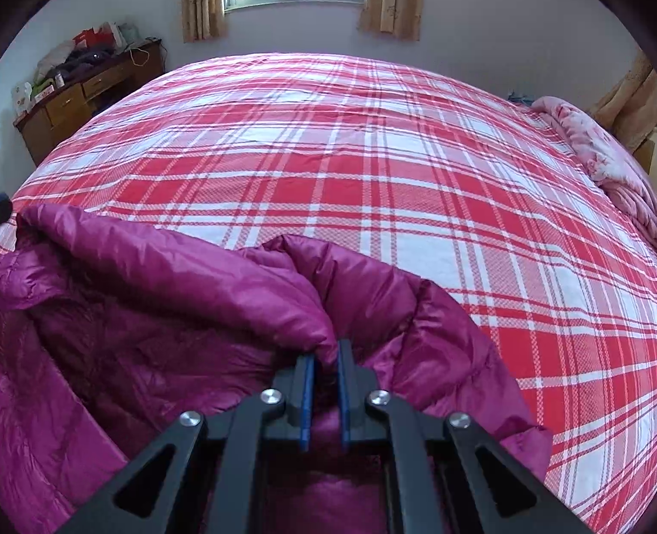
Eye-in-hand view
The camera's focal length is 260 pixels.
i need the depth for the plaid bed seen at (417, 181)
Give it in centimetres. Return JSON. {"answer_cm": 21.7}
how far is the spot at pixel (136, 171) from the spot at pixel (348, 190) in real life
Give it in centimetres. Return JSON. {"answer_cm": 23.1}
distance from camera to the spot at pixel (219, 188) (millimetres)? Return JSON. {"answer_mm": 199}
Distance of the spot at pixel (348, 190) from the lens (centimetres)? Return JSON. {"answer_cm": 20.2}
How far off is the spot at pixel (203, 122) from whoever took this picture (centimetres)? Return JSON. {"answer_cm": 28.7}
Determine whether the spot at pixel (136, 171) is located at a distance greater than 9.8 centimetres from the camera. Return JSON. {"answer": true}
